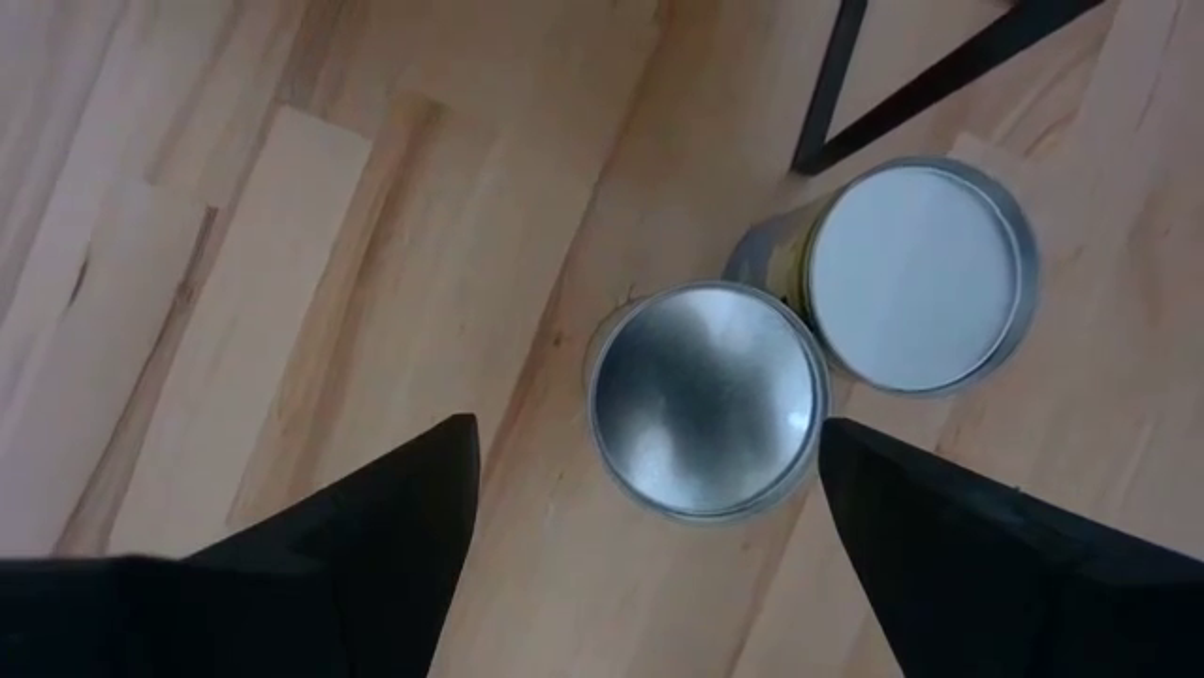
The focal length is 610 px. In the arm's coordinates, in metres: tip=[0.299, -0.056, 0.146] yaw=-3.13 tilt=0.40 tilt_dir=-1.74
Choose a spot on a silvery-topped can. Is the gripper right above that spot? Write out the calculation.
Silvery-topped can: pixel (708, 398)
Spot straight below the gripper: (626, 421)
Gap right in the picture ~ 0.023 m
Gap up in the picture ~ 0.007 m
Picture right, in the arm's axes = (cos(yaw), sin(yaw)) = (cos(-3.13), sin(-3.13)) = (-1.000, -0.012)
Picture up, in the arm's axes = (-sin(yaw), cos(yaw)) = (0.012, -1.000)
Move = gap right * picture right + gap up * picture up = 0.023 * (-1.000, -0.012) + 0.007 * (0.012, -1.000) = (-0.023, -0.007) m
New position = tip + move = (0.299, -0.056) + (-0.023, -0.007) = (0.276, -0.063) m
Distance to move = sqrt((-0.023)**2 + (-0.007)**2) = 0.024 m
Lined up (within 0.02 m)? 0.024 >= 0.02, so no
